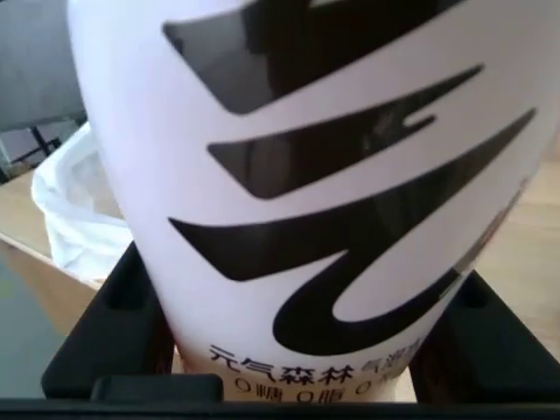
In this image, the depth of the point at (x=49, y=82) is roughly 898mm.
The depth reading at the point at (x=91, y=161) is 587mm.
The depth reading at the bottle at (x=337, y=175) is 48mm.
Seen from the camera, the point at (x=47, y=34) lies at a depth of 848mm.
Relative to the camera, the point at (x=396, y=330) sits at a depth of 70mm.
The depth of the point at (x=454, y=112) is 45mm.
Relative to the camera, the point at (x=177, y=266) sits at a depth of 63mm.
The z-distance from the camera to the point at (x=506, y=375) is 70mm.
